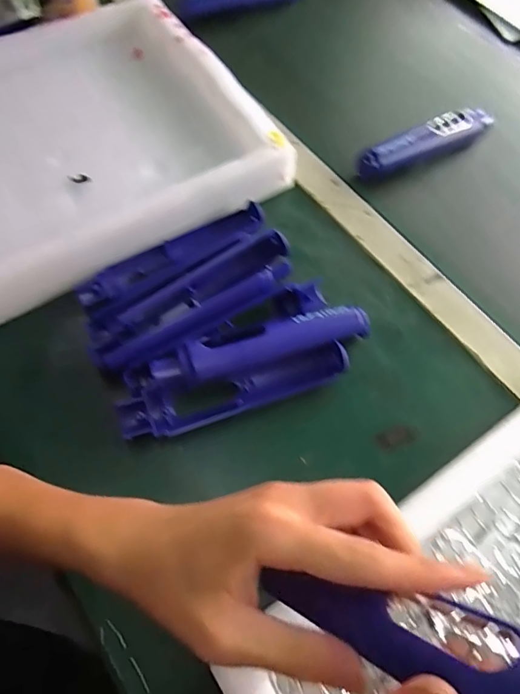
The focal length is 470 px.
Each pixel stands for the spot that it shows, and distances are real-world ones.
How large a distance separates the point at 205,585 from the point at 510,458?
218 mm

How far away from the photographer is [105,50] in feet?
1.724

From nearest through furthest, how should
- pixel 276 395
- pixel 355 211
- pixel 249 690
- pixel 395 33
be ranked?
pixel 249 690, pixel 276 395, pixel 355 211, pixel 395 33

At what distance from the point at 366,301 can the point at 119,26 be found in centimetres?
41.0

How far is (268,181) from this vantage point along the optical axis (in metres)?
0.428

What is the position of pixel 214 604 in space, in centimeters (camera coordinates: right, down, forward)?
(-1.9, 10.7, 19.4)

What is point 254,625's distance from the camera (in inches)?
7.53

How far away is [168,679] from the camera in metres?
0.289

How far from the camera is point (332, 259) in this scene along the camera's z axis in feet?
1.378

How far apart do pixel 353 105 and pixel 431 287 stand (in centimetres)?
62.5

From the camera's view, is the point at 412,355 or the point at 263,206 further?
the point at 263,206

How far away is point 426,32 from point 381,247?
59.5cm

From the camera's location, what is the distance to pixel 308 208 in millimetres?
455

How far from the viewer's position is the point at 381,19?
2.462 feet

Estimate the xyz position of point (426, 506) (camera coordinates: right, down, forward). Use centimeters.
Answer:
(10.4, 9.9, 29.0)

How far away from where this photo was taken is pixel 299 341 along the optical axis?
0.358m

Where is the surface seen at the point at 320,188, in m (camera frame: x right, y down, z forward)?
(0.061, -0.157, 0.463)

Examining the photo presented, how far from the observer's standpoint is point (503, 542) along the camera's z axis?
0.296m

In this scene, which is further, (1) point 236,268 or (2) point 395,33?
(2) point 395,33

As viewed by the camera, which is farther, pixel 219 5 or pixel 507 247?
pixel 219 5

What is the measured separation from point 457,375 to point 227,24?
0.563 metres

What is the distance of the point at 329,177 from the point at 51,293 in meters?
0.285

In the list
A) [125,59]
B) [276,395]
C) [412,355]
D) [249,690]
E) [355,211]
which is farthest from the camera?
[125,59]
